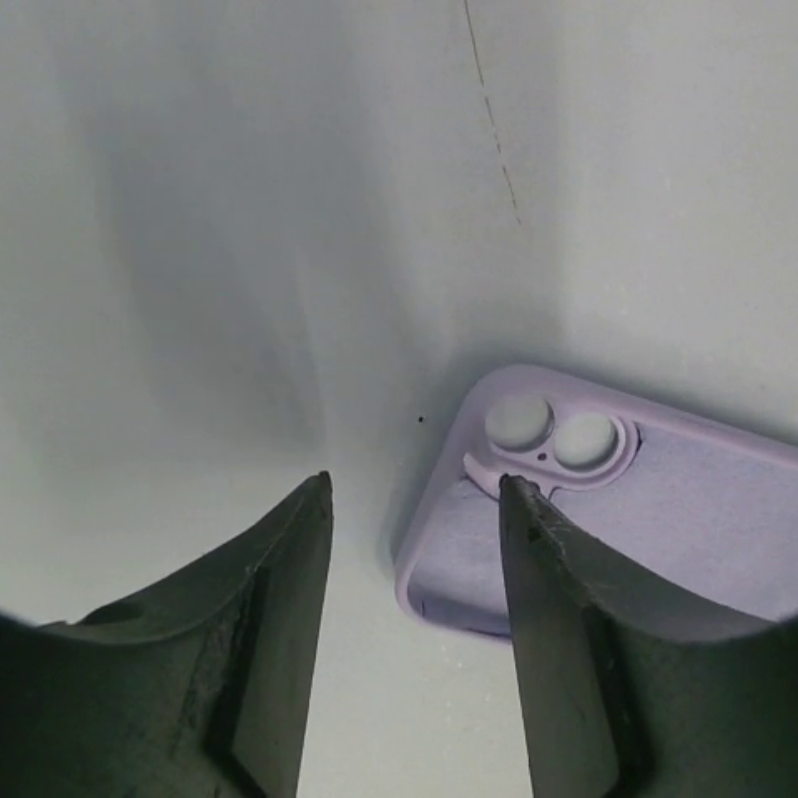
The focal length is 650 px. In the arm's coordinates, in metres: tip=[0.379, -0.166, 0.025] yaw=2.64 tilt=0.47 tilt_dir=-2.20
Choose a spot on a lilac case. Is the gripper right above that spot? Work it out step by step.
Lilac case: at (772, 527)
Spot straight below the gripper: (410, 455)
Offset right in the image ≈ 0.100 m
Offset up in the image ≈ -0.028 m
Image right, in the arm's axes = (cos(yaw), sin(yaw)) = (cos(2.64), sin(2.64)) = (-0.877, 0.481)
Image up, in the arm's axes = (-sin(yaw), cos(yaw)) = (-0.481, -0.877)
Move = offset right * image right + offset up * image up = 0.100 * (-0.877, 0.481) + (-0.028) * (-0.481, -0.877) = (-0.074, 0.073) m
Goal = tip + move = (0.379, -0.166) + (-0.074, 0.073) = (0.305, -0.093) m
Distance to move = sqrt((-0.074)^2 + 0.073^2) = 0.104 m
Lined up (within 0.02 m)? 0.104 >= 0.02, so no
